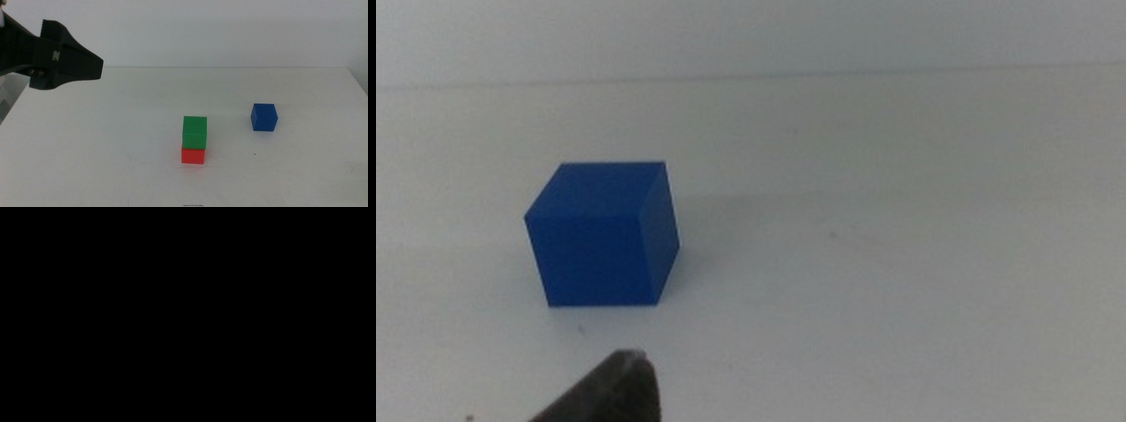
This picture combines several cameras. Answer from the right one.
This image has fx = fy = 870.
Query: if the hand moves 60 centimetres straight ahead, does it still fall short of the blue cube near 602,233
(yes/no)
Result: No
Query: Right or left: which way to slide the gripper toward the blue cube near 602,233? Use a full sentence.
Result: Relative to the gripper, the blue cube near 602,233 is on the left.
